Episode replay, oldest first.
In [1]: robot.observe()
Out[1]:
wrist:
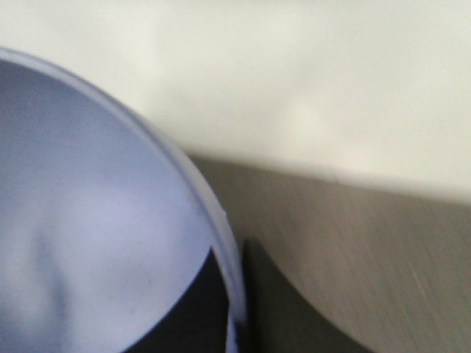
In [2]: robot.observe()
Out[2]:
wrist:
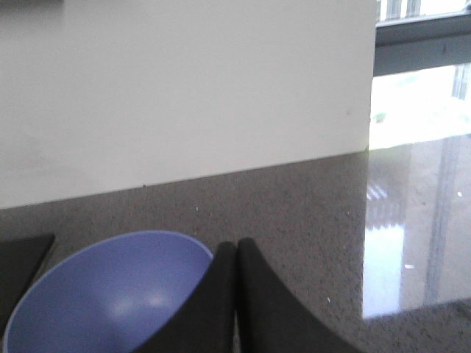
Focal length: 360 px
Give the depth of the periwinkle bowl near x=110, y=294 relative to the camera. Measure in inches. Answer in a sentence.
The periwinkle bowl near x=110, y=294 appears at a camera distance of 13.0 inches.

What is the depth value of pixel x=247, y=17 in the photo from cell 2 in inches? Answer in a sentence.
The z-distance from the camera to pixel x=247, y=17 in the photo from cell 2 is 19.1 inches.

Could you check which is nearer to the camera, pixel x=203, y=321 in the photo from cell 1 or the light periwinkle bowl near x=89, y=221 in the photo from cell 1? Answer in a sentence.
Comparing pixel x=203, y=321 in the photo from cell 1 and the light periwinkle bowl near x=89, y=221 in the photo from cell 1, the smaller distance from the camera belongs to pixel x=203, y=321 in the photo from cell 1.

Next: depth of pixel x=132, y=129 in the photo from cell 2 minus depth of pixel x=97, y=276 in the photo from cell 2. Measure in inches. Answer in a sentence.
Relative to the camera, pixel x=132, y=129 in the photo from cell 2 is deeper than pixel x=97, y=276 in the photo from cell 2 by 8.2 inches.

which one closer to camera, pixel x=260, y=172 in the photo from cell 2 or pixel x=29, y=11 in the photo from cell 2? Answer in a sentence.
Between pixel x=260, y=172 in the photo from cell 2 and pixel x=29, y=11 in the photo from cell 2, the one more in the foreground is pixel x=29, y=11 in the photo from cell 2.

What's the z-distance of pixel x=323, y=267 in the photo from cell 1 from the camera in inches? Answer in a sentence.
From the look of it, pixel x=323, y=267 in the photo from cell 1 is 14.8 inches from the camera.

